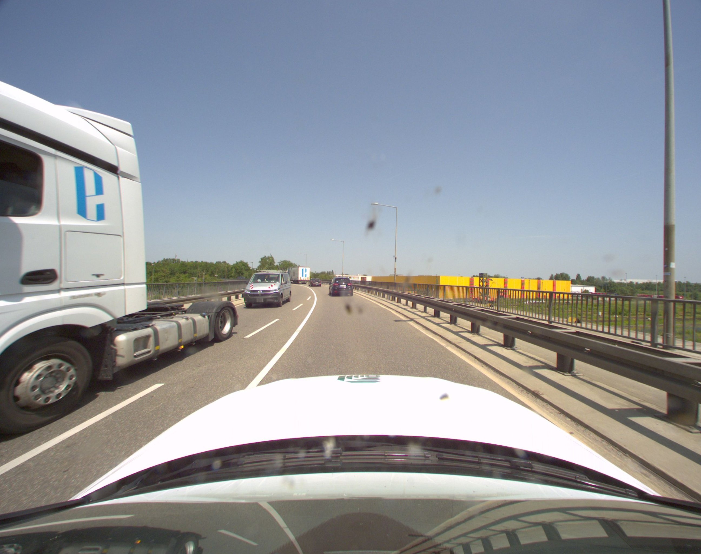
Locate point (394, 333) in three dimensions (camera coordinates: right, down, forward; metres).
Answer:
(1.02, 1.49, 6.77)

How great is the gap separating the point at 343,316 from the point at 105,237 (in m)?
7.39

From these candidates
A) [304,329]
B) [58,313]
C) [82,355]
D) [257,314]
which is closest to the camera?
[58,313]

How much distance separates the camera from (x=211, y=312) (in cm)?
611

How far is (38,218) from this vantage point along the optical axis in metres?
2.73

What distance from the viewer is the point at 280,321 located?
8.94m

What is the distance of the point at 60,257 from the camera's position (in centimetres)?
289

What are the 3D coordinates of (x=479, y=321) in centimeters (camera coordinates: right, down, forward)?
(268, 98, 570)

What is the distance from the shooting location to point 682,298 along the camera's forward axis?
462 cm

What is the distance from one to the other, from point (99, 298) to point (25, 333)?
797mm

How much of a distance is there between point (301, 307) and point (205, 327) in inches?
307

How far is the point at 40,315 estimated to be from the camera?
2.70m

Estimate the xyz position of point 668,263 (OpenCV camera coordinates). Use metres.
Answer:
(6.14, -0.23, 5.13)

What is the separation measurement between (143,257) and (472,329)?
6.81 metres

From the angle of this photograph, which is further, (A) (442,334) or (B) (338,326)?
(B) (338,326)

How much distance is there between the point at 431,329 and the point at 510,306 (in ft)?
13.4

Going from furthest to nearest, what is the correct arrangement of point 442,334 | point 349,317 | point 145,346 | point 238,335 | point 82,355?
point 349,317 > point 238,335 > point 442,334 > point 145,346 > point 82,355

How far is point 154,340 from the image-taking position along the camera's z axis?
4.31 metres

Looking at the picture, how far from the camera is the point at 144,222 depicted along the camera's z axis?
4.05 metres

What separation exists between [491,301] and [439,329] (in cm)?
487

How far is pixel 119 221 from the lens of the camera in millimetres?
3619

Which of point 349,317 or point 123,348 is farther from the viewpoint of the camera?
point 349,317

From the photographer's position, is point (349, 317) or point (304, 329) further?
point (349, 317)
